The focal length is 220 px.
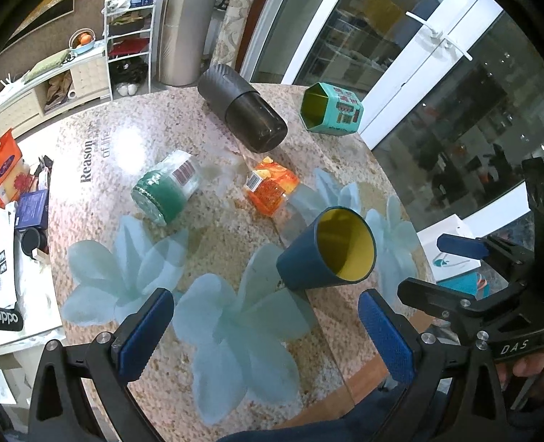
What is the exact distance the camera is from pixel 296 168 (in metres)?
0.365

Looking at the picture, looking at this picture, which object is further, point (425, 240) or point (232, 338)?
point (425, 240)

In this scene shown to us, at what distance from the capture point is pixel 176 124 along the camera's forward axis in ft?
1.056

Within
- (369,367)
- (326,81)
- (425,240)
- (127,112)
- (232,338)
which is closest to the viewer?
(232,338)

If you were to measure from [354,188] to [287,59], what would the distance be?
158.2 centimetres

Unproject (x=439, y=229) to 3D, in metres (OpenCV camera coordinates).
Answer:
(0.485, 0.021, 0.506)

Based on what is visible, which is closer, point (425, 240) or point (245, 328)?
point (245, 328)

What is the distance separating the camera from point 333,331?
0.891ft

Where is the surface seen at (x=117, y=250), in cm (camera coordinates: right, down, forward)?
(-18.8, 3.5, 22.0)

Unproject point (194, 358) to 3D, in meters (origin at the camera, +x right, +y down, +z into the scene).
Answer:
(-0.088, 0.155, 0.204)

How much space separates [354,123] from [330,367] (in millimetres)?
424

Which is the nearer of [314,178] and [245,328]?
[245,328]

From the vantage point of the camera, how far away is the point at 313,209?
13.46 inches

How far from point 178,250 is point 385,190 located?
41.8 cm

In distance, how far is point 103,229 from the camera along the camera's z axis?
22.2 cm

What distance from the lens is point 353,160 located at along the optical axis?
0.433 m

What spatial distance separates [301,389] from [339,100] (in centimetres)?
46.0

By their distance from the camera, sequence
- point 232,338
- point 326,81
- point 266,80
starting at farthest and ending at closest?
point 326,81 > point 266,80 > point 232,338

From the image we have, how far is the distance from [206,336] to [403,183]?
1.633 m

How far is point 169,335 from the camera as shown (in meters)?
0.206

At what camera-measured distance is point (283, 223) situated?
0.313 m

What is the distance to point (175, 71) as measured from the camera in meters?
1.196

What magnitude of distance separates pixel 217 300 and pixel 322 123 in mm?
335
